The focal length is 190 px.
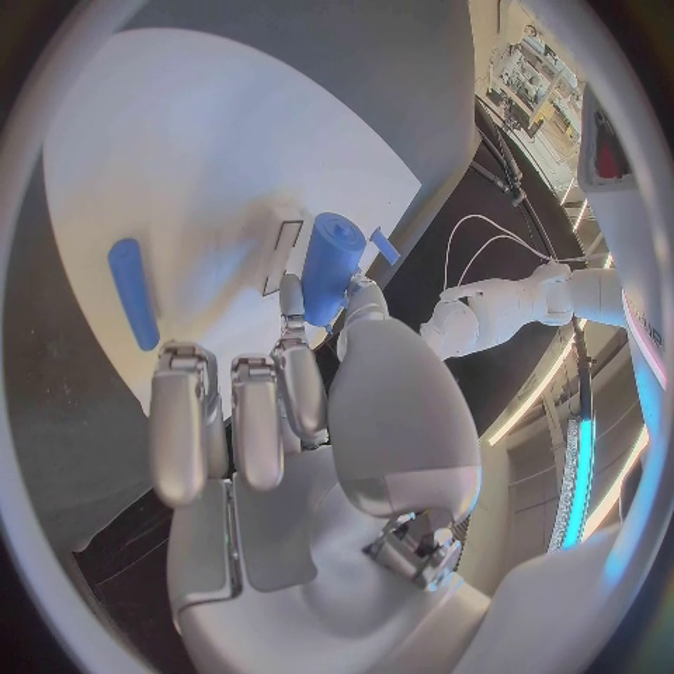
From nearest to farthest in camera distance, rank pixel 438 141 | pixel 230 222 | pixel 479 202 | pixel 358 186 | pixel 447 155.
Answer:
pixel 230 222 → pixel 358 186 → pixel 438 141 → pixel 447 155 → pixel 479 202

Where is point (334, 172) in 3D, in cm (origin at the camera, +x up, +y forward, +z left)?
(9.6, 11.9, -0.3)

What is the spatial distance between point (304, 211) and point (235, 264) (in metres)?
0.06

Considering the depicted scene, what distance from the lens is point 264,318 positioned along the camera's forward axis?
0.19 m

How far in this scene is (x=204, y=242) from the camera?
8.3 cm

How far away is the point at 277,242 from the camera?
0.11 meters

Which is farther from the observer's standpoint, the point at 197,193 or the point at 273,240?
the point at 273,240

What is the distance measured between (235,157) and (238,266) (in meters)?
0.06

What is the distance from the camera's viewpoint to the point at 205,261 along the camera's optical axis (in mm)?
92

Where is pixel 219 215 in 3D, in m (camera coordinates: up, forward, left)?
(0.050, 0.081, 0.057)

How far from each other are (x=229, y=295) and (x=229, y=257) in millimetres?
29

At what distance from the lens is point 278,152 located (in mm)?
80

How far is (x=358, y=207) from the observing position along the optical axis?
17.5 centimetres

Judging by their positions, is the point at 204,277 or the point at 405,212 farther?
the point at 405,212

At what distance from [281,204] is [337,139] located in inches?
2.02

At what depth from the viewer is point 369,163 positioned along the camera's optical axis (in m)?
0.14

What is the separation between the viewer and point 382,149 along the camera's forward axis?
133 mm
